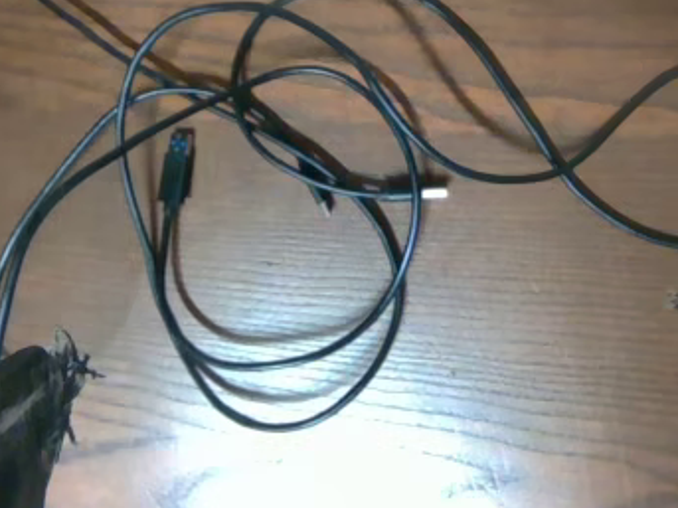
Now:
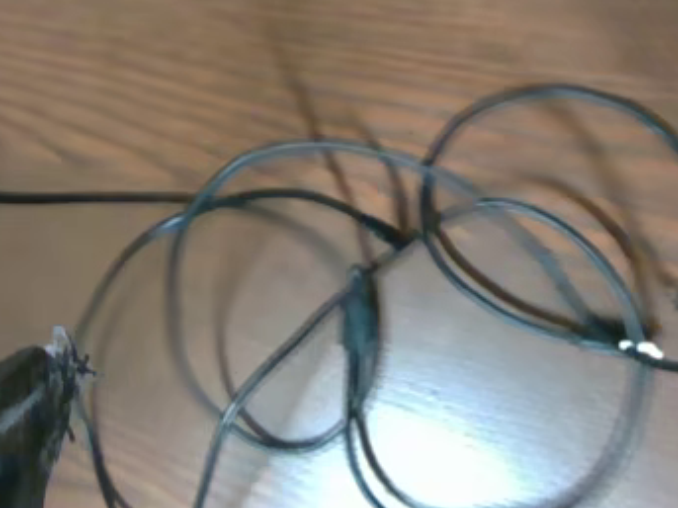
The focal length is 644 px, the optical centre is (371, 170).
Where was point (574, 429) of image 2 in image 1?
[388, 273]
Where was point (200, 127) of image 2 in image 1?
[7, 50]
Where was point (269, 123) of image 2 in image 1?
[79, 38]
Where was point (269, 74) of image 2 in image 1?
out of view
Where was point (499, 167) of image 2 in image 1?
[301, 55]
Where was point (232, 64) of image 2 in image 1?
out of view
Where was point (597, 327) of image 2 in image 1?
[398, 184]
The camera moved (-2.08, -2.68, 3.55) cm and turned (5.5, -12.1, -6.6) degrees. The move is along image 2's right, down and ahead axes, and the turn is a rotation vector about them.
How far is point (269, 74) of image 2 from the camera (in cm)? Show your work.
Same point in image 1: out of view, so can't triangulate
Estimated depth ~ 36.7 cm
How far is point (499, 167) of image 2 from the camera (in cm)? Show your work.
Same point in image 1: (301, 55)
Lens distortion: small
Corrected for the turn = (301, 55) rotated by (-5.5, 12.1, 6.6) degrees = (447, 119)
Parallax in x = 447 - 499 = -52 px
Pixels from centre = 447 - 371 = 76 px
Depth = (focal length * move right - pixels from centre * move ahead) / parallax = (644 * (-2.08) - 76 * 3.55) / (-52) = (-1339.52 - 269.8) / (-52) = -1609.32 / (-52) = 30.9 cm
